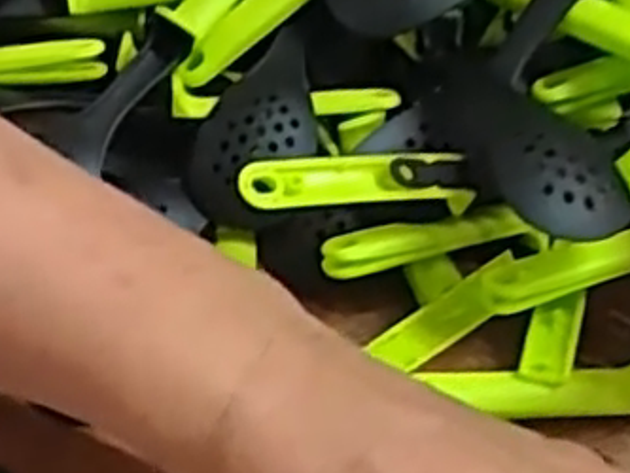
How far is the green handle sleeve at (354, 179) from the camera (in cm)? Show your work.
Opposite edges: (236, 184), (463, 182)
Real size ≈ 6.6 cm
Apparent size = √((463 - 236)² + (184 - 182)²) = 227 px
Focal length ≈ 1120 px
Distance from the camera = focal length · real size / apparent size = 1120 · 6.6 / 227 = 32.6 cm
